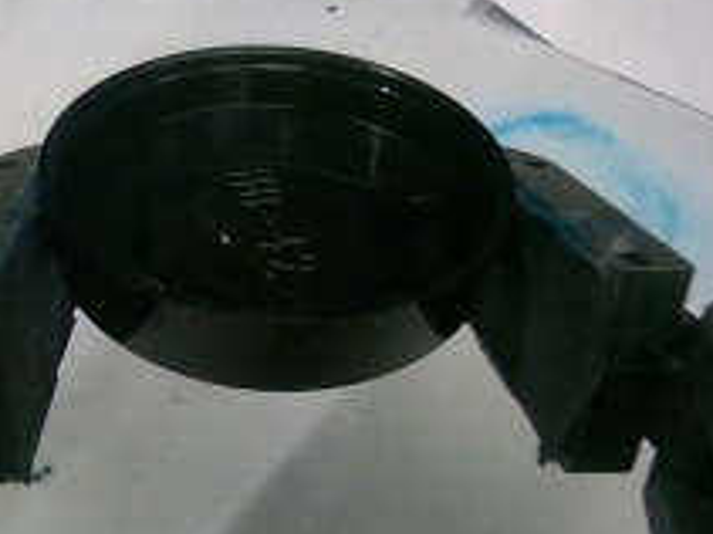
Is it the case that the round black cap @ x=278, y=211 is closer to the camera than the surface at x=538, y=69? yes
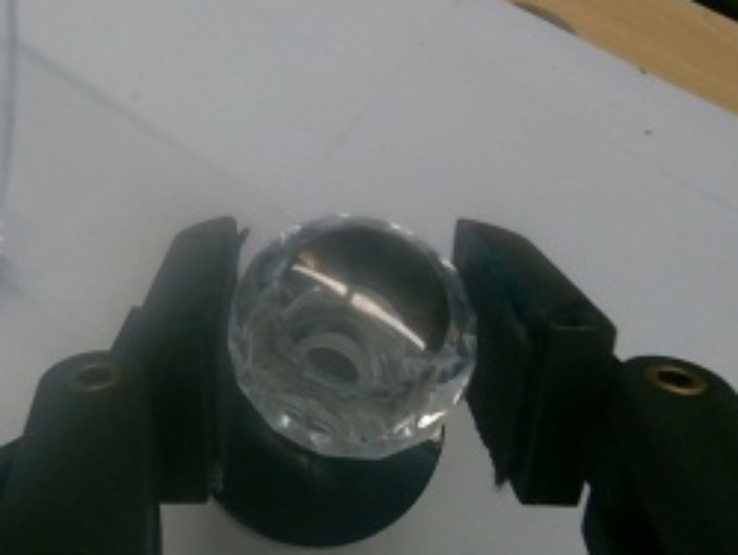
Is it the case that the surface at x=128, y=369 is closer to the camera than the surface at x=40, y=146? yes
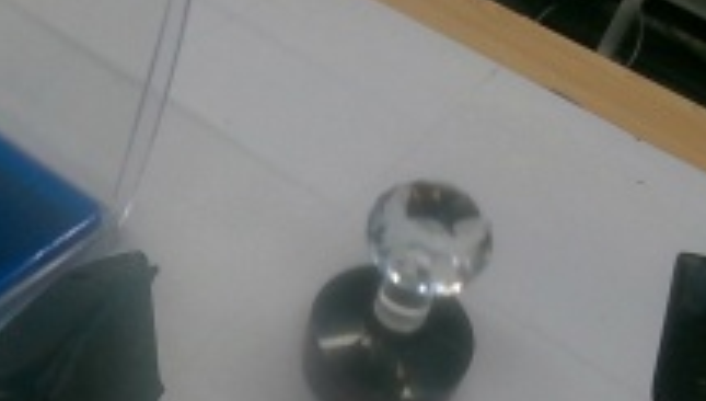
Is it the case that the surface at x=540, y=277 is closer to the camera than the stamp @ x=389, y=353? no
